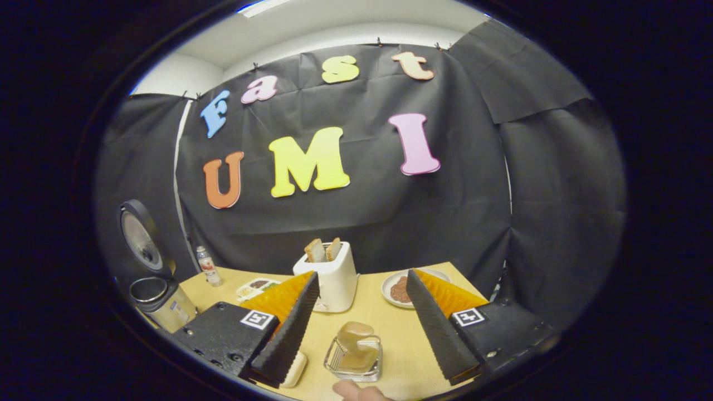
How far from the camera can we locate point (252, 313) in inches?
2.48

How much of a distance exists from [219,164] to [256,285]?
708 millimetres

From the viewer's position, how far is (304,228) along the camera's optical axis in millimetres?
705

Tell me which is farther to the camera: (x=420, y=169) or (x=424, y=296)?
(x=420, y=169)

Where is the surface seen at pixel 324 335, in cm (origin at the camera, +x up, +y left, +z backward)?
(-32.9, 7.8, -28.9)

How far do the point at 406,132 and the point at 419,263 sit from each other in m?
0.614

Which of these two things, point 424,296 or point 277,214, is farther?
point 277,214

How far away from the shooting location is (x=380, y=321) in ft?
1.073

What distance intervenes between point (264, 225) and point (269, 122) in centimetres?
55.9

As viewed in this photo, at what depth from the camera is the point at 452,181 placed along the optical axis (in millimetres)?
650

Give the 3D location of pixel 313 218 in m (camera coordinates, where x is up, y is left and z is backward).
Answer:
(-0.064, 0.186, -0.703)

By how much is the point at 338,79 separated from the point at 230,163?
73.7 centimetres

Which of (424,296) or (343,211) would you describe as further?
(343,211)

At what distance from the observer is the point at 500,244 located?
24.99 inches

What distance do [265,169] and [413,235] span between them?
708 millimetres

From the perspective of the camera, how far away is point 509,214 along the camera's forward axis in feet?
2.035

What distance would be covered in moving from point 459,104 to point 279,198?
984mm

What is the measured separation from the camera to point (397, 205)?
672 millimetres

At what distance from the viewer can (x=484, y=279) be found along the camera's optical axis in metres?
0.659

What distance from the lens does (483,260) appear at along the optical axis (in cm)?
65.1

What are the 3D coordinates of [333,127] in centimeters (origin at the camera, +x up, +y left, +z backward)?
(38.6, 11.3, -70.9)
